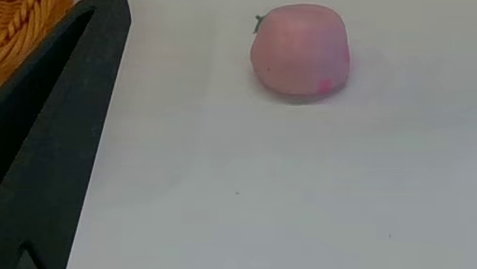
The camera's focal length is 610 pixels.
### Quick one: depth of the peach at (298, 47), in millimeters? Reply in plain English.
From the lens, the peach at (298, 47) is about 382 millimeters away.

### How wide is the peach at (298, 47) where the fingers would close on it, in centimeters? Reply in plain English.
Side to side, the width of the peach at (298, 47) is about 6.3 centimeters.

